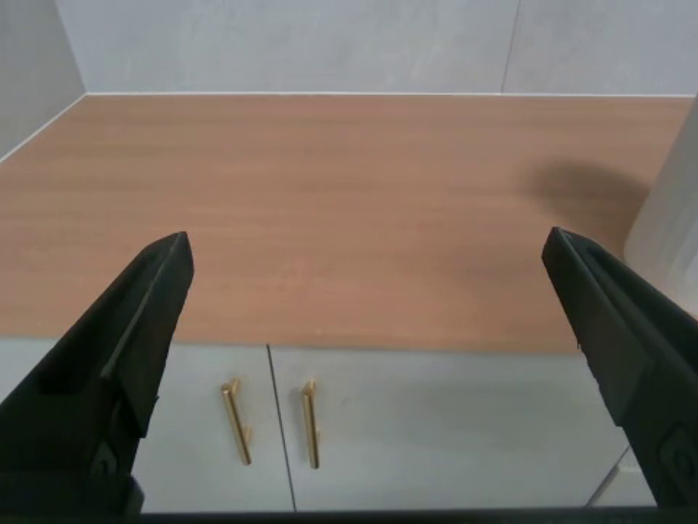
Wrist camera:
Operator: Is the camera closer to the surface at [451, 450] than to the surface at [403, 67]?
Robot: Yes
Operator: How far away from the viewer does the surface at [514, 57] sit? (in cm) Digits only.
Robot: 82.9
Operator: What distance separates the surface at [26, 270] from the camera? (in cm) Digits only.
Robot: 47.2
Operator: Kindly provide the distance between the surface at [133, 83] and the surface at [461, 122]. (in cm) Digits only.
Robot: 59.5
